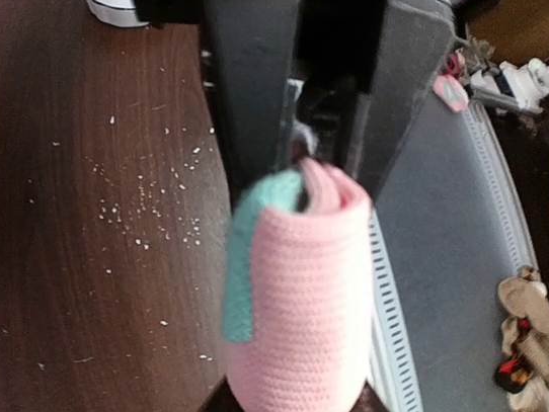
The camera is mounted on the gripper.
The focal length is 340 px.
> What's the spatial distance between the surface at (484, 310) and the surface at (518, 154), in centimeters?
49.6 cm
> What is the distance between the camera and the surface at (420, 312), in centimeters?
42.1 cm
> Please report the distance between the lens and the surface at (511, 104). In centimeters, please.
72.2 cm
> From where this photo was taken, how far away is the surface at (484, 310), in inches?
18.7 in
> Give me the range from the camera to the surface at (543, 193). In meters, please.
0.744 m
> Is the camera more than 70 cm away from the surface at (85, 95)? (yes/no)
no
